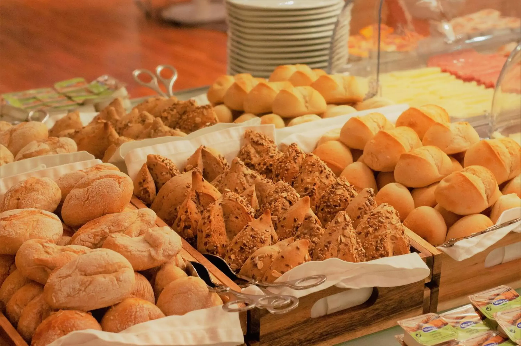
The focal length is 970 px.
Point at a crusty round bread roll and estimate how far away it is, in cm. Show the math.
Pixel: (90, 282)
Endpoints: (44, 294), (133, 269)
Span in the image = sqrt((133 - 44)^2 + (294 - 269)^2) = 92 px
True span ≈ 9.5 cm
Depth = focal length * true span / span in the image = 970 * 9.5 / 92 = 100.2 cm
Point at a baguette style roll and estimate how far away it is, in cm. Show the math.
Pixel: (468, 190)
Endpoints: (436, 197), (497, 184)
Span in the image = sqrt((497 - 436)^2 + (197 - 184)^2) = 62 px
True span ≈ 8.0 cm
Depth = focal length * true span / span in the image = 970 * 8.0 / 62 = 125.2 cm
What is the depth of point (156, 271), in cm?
108.0
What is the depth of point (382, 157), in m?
1.35
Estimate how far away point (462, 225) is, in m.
1.25
